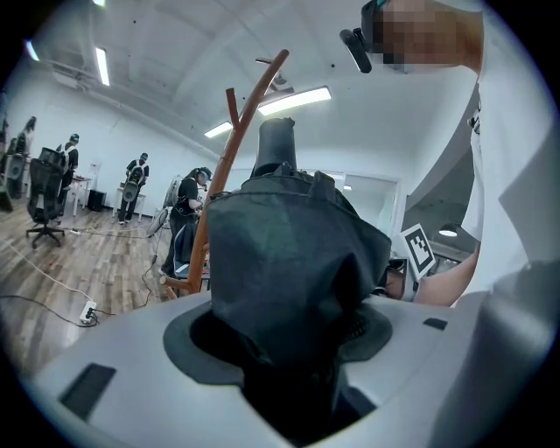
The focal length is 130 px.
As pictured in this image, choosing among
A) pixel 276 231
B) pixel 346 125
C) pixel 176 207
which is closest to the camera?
pixel 276 231

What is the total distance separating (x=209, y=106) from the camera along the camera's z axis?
300.6 centimetres

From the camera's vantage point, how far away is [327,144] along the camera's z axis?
2.692 metres

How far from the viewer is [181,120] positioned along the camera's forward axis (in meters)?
3.083

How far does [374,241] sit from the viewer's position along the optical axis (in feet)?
0.229

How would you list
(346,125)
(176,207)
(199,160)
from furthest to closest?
1. (199,160)
2. (346,125)
3. (176,207)

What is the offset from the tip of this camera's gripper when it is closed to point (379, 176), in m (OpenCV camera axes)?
(1.793, -0.843, 1.879)

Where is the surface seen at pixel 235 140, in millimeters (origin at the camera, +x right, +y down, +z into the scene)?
(-101, -187, 275)

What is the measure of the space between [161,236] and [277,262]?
401.7cm

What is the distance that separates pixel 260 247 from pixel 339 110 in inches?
128.30

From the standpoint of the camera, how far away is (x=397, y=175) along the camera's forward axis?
1795 mm

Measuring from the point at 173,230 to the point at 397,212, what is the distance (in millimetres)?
3322

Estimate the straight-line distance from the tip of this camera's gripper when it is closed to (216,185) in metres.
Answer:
0.263

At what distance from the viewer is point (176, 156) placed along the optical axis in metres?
3.523

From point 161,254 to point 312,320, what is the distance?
3.044 meters

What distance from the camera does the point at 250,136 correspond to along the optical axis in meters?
3.894

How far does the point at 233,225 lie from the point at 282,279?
0.038 meters

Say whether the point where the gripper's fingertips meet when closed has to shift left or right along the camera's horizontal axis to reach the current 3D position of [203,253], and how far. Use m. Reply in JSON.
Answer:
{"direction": "left", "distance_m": 0.186}

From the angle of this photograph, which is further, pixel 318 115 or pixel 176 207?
pixel 318 115

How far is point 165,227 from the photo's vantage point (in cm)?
343.3

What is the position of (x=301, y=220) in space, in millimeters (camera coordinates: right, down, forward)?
(11, 0, 66)

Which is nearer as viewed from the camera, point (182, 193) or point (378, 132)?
point (182, 193)

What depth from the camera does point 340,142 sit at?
2.512 metres

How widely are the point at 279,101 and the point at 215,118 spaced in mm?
3231

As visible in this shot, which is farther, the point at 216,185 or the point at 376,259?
the point at 216,185

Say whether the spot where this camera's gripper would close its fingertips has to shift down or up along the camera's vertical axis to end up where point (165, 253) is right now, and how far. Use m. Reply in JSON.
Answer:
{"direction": "down", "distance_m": 0.602}

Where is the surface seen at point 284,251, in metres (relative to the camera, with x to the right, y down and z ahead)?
(0.003, 0.015, 0.064)
